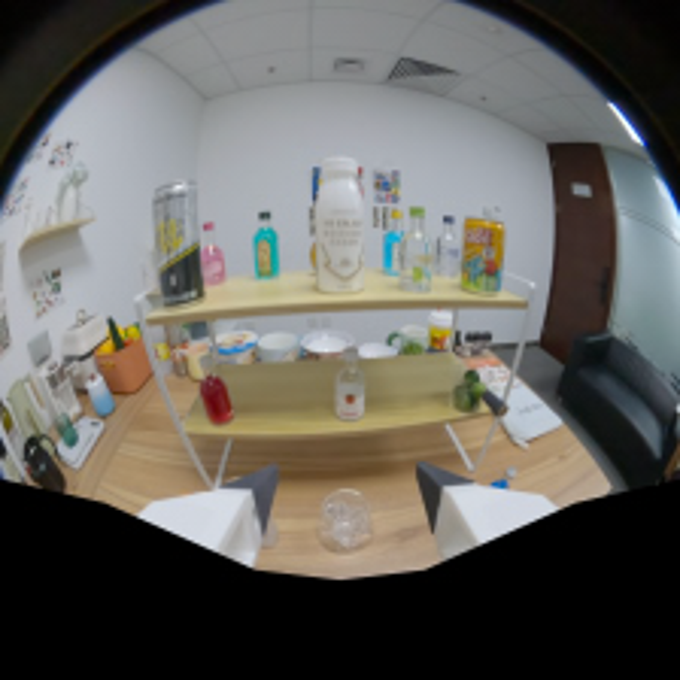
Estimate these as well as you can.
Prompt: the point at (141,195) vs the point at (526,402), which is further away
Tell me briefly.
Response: It's the point at (141,195).

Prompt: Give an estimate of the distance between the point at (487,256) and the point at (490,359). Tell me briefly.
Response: Looks like 66.9 cm.

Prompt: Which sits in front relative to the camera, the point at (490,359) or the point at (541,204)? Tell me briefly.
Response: Looks like the point at (490,359).

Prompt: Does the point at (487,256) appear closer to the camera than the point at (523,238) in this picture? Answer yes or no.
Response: yes

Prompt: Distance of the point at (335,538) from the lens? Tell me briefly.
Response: 28.5 cm or so.

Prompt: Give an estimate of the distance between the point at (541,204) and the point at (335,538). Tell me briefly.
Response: Estimated: 320.3 cm.

